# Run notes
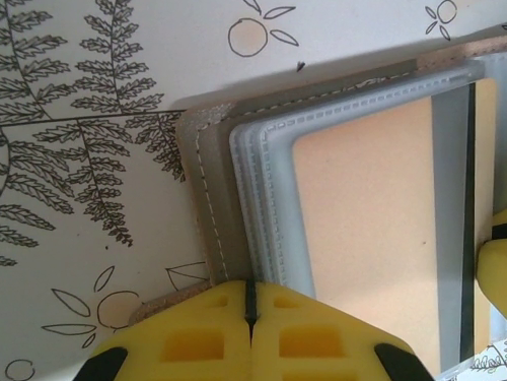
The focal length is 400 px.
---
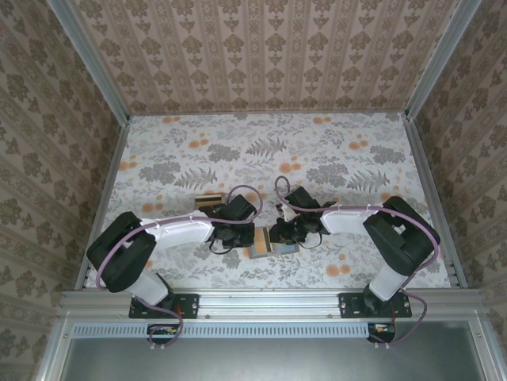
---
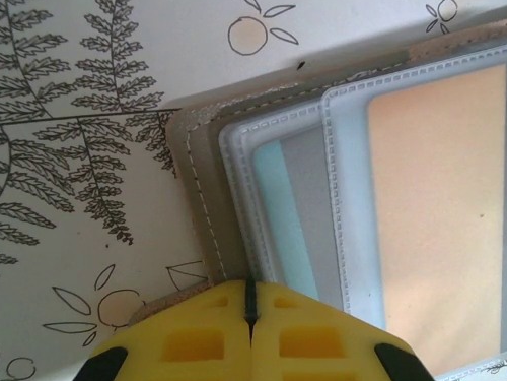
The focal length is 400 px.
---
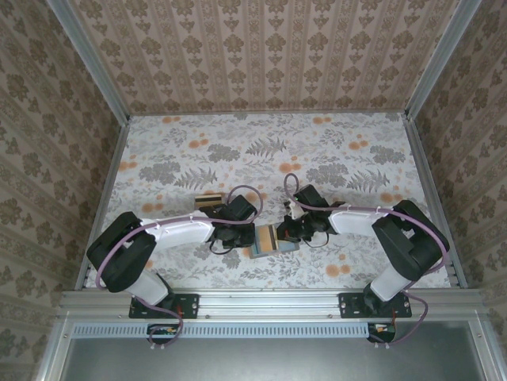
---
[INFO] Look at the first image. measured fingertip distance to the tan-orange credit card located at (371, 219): 3.5 centimetres.
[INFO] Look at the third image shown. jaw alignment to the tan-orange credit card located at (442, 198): 4.8 centimetres right, then 2.0 centimetres up.
